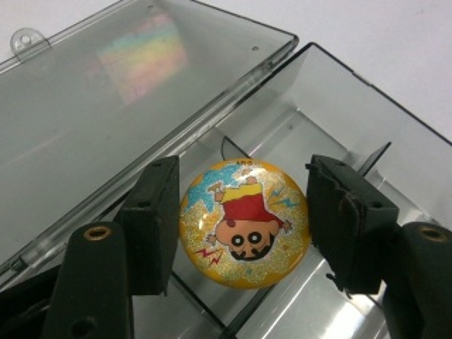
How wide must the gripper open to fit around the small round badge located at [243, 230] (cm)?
3.8 cm
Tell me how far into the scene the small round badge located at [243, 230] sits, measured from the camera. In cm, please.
8.9 cm
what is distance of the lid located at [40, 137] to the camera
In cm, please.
16.3 cm
